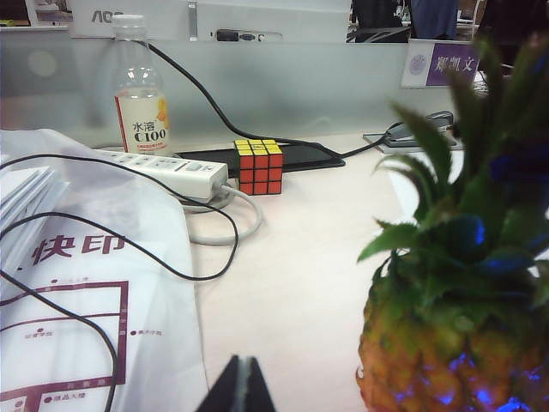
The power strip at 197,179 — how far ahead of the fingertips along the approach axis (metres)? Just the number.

0.347

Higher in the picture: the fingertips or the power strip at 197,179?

the power strip at 197,179

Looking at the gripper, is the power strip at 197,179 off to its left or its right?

left

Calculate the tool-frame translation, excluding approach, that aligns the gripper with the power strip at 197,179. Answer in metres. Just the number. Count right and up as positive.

(-0.092, -0.113)

